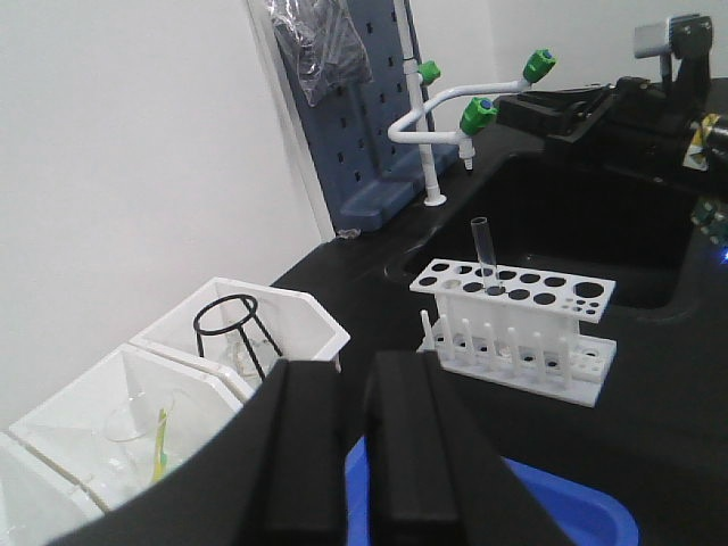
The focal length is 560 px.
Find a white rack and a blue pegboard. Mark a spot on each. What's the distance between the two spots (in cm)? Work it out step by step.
White rack: at (514, 338), depth ≈ 62.9 cm
Blue pegboard: at (370, 175), depth ≈ 113.3 cm
Offset across the image ≈ 28.9 cm
Depth offset = 113.3 - 62.9 = 50.4 cm
Total distance = √(offset across the image² + depth offset²) = √(28.9² + 50.4²) = 58.1 cm
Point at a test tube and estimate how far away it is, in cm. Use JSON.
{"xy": [481, 228], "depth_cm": 64.1}
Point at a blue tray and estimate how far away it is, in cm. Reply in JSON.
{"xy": [589, 516], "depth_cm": 47.0}
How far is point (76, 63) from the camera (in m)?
0.706
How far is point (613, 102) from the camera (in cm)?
42.6
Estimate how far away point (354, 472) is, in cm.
55.9
